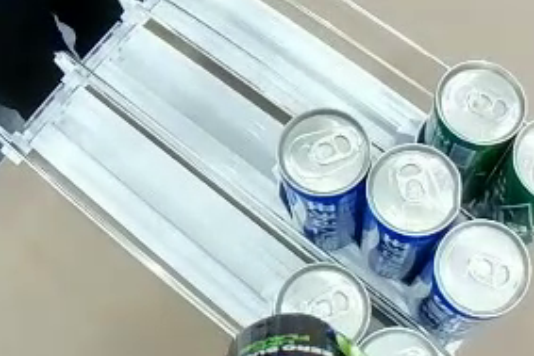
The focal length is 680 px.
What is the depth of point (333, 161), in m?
0.362
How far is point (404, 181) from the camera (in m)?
0.355
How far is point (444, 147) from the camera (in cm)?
38.2
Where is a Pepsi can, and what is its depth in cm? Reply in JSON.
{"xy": [414, 185], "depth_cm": 35.5}
